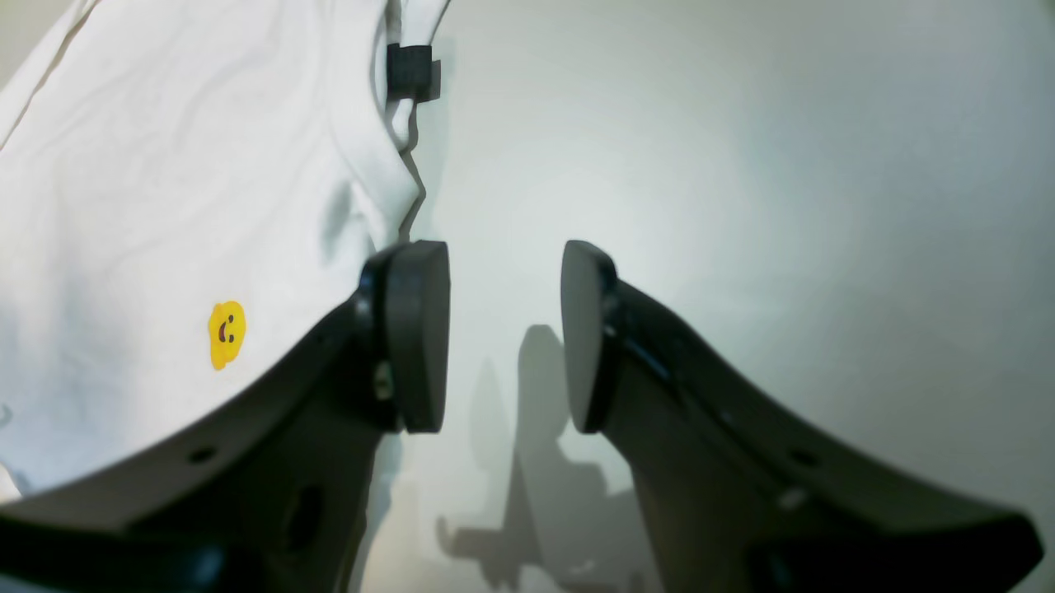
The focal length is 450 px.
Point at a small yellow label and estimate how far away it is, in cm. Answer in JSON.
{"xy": [228, 315], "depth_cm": 22.7}
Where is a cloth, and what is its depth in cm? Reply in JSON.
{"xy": [210, 186], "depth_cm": 23.7}
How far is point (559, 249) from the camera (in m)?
0.19
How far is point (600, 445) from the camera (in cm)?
17.9
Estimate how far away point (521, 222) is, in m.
0.19
